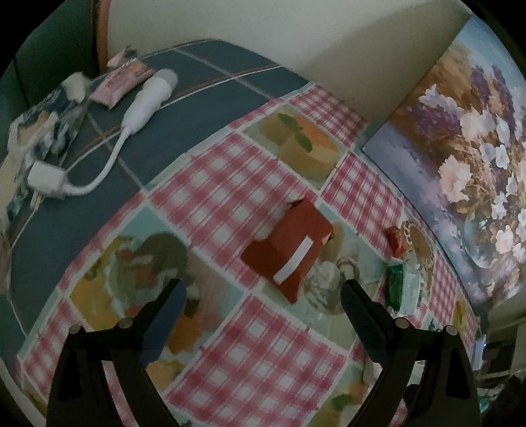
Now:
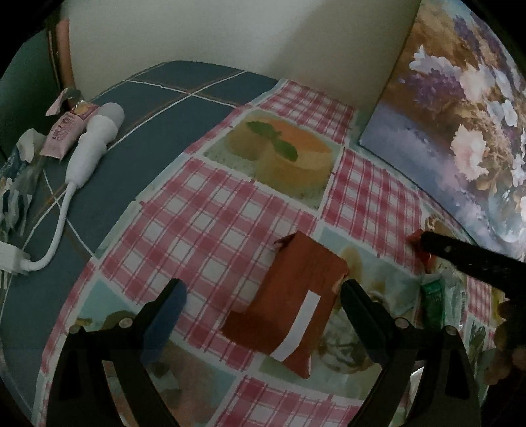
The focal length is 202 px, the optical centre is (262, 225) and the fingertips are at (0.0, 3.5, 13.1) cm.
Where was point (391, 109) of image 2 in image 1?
[395, 129]
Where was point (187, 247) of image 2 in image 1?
[224, 194]
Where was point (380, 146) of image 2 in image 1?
[378, 156]
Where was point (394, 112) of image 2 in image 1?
[396, 132]
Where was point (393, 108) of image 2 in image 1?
[396, 129]
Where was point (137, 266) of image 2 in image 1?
[183, 201]
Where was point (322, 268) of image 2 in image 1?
[316, 225]
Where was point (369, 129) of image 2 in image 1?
[372, 140]
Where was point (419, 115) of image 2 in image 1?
[417, 139]
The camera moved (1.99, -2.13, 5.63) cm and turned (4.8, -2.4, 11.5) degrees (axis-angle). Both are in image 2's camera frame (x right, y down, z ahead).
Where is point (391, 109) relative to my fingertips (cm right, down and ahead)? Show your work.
Match in image 1: (395, 129)
Lens distortion: too large to triangulate
Depth: about 17.8 cm
Right of the camera: about 15.8 cm
Down from the camera: about -14.2 cm
Offset = (right, down, depth) - fingertips = (15.8, -14.2, 17.8) - (0.0, 3.5, 13.1) = (15.8, -17.7, 4.7) cm
Between the fingers? no
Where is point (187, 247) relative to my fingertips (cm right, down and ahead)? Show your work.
Match in image 1: (224, 194)
Lens distortion: too large to triangulate
Depth: about 12.9 cm
Right of the camera: about -5.0 cm
Down from the camera: about 1.5 cm
Offset = (right, down, depth) - fingertips = (-5.0, 1.5, 12.9) - (0.0, 3.5, 13.1) = (-5.0, -2.0, -0.2) cm
Between the fingers? no
